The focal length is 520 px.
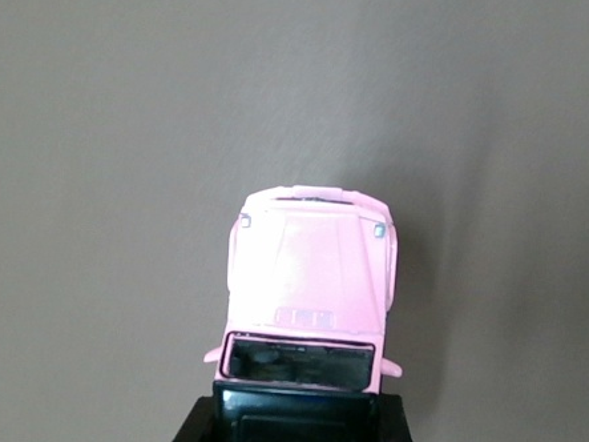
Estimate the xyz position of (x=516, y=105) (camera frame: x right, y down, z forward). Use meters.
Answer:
(0.100, -0.052, 0.225)

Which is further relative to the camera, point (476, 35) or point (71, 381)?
point (71, 381)

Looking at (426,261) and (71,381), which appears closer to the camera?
(426,261)

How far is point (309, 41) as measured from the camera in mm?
242

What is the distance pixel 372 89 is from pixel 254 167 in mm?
67

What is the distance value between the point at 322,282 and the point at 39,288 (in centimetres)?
19.1

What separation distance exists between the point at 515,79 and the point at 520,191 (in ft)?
0.164

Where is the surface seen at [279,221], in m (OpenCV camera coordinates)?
(-0.004, 0.000, 0.151)

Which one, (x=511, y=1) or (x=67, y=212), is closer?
(x=511, y=1)

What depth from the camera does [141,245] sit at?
10.38 inches

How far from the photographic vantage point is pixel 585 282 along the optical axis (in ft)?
0.729

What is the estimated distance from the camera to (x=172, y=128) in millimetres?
257

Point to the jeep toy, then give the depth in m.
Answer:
(309, 281), 0.148 m

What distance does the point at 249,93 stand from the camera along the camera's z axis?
0.816ft

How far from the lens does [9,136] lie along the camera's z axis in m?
0.275

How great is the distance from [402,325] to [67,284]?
6.76 inches

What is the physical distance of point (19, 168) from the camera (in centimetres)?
27.5

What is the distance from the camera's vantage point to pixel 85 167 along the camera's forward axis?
267 millimetres
